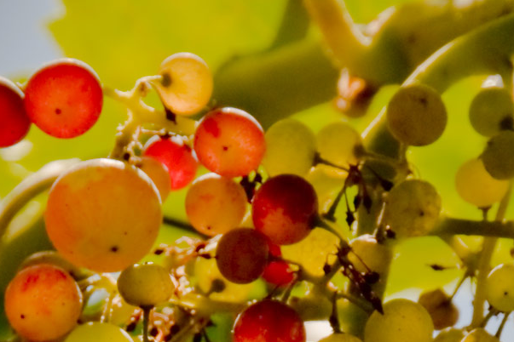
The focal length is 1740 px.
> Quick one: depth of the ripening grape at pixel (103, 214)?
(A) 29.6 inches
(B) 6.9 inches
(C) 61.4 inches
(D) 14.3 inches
B
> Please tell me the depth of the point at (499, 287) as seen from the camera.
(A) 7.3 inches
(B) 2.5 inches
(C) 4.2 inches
A
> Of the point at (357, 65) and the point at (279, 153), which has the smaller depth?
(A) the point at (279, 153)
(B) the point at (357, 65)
A
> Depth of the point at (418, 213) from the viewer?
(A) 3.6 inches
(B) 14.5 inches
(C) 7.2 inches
C
